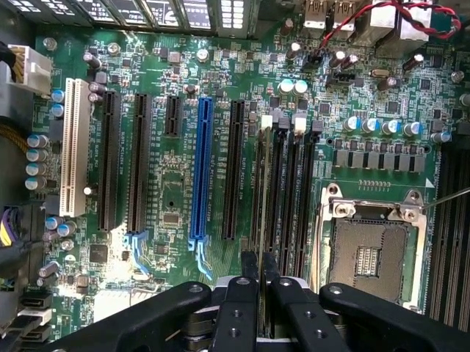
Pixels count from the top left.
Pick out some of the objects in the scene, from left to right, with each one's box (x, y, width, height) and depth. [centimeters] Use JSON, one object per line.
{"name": "white power connector", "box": [7, 45, 45, 50], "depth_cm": 17.1}
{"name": "green computer motherboard", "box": [36, 26, 432, 314], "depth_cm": 19.1}

